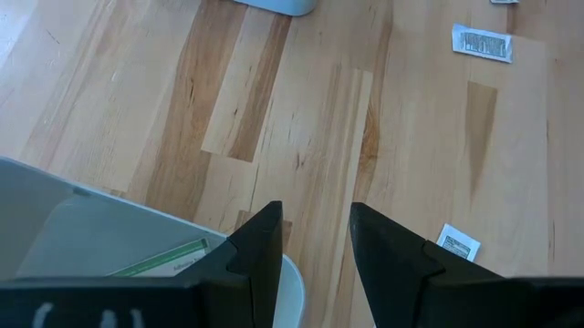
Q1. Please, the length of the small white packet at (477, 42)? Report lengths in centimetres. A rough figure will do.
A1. 7 cm

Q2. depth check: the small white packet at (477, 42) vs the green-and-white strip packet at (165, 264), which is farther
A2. the small white packet

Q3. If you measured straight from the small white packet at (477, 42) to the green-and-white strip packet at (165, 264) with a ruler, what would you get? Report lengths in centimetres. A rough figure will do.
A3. 36 cm

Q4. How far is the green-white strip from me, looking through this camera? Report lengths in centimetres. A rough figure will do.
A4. 22 cm

